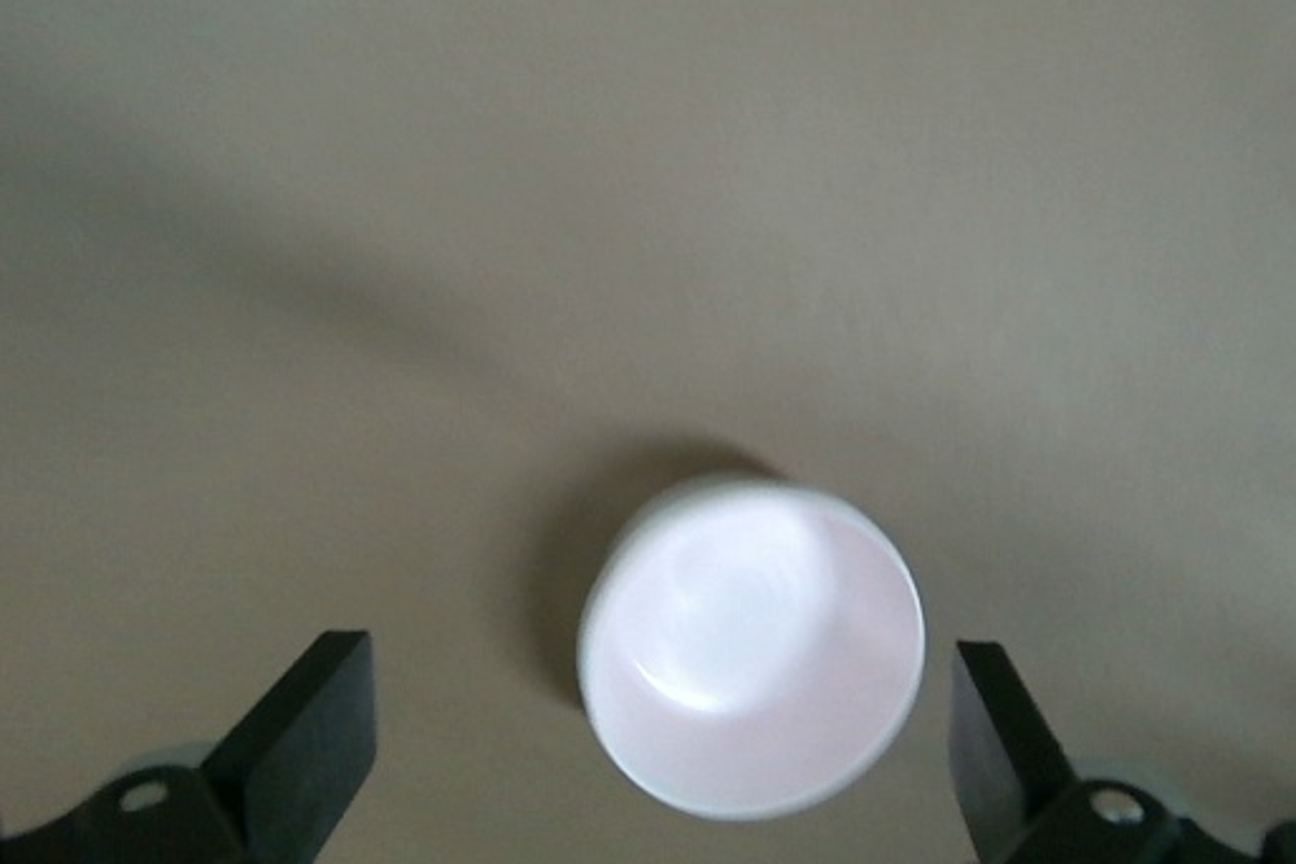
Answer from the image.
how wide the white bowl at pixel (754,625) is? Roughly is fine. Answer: 119 millimeters.
